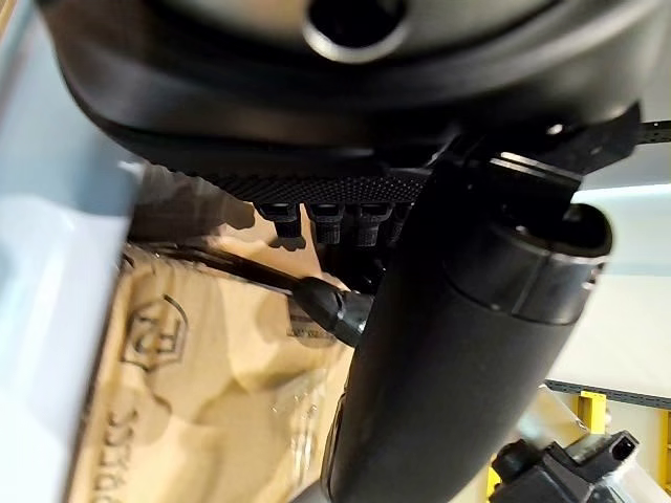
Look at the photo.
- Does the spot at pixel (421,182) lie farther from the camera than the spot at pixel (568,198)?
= yes
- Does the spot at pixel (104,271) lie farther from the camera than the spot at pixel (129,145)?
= yes
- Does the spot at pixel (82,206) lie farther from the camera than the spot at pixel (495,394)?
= yes
